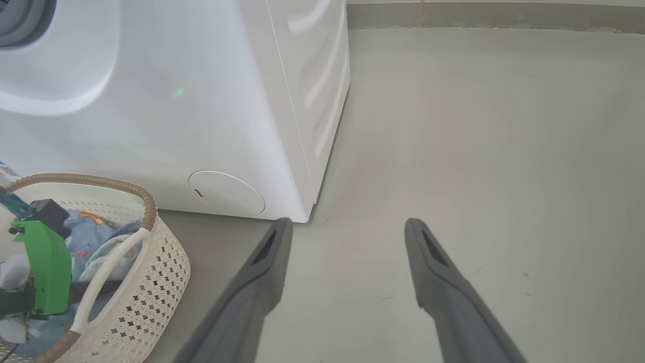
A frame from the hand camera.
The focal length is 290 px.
In terms of distance to the camera, between point (231, 8) and the washing machine near (143, 88) the larger belongs to the washing machine near (143, 88).
In camera coordinates, point (323, 51) has a depth of 42.2 centimeters.
Checking point (254, 150) against point (574, 167), the farther from the camera turns out to be point (574, 167).
The picture puts point (191, 252) at a depth of 44.2 centimeters.
Straight-line distance, point (323, 51) to the washing machine near (143, 88): 24.8 centimeters.
